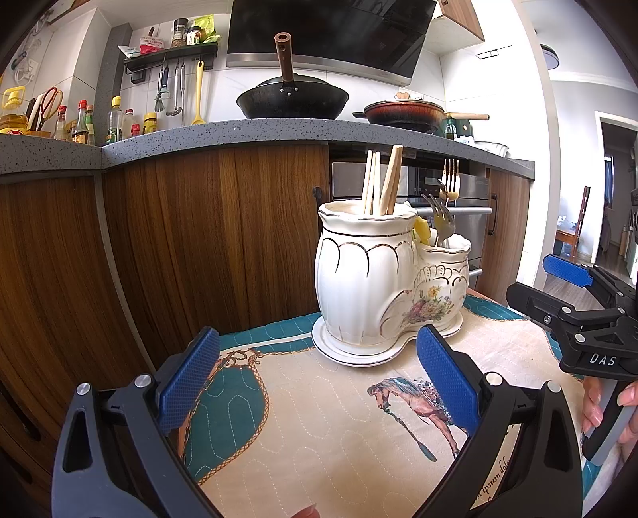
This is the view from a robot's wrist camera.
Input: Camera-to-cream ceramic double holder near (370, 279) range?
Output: Roughly 7.0 inches from the viewpoint.
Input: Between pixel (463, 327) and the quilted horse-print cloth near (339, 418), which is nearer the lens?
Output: The closer one is the quilted horse-print cloth near (339, 418).
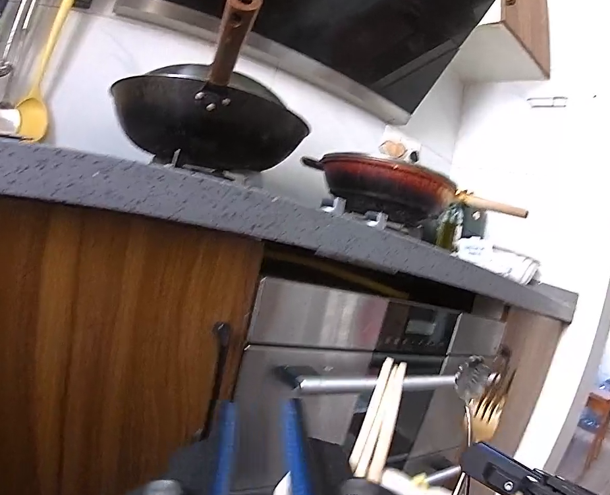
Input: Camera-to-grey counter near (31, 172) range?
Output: Roughly 10.2 inches from the viewpoint.
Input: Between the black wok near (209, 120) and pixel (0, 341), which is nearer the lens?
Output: The closer one is pixel (0, 341).
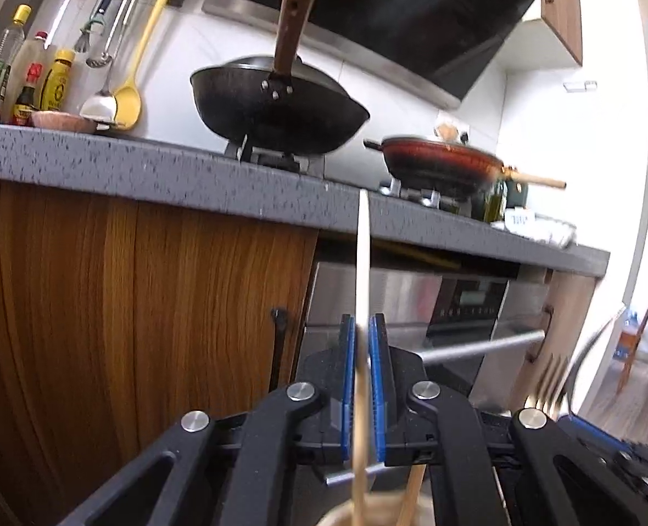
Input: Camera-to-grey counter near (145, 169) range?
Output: Roughly 9.3 inches from the viewpoint.
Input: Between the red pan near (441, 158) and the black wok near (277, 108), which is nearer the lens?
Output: The closer one is the black wok.
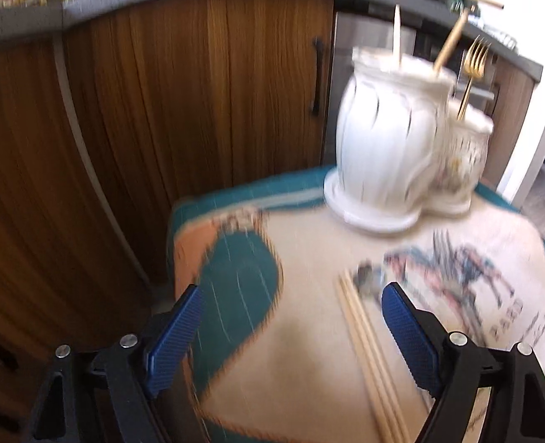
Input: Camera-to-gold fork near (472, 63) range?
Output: Roughly 7.5 inches from the viewpoint.
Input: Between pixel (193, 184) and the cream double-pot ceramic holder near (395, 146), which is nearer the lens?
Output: The closer one is the cream double-pot ceramic holder near (395, 146).
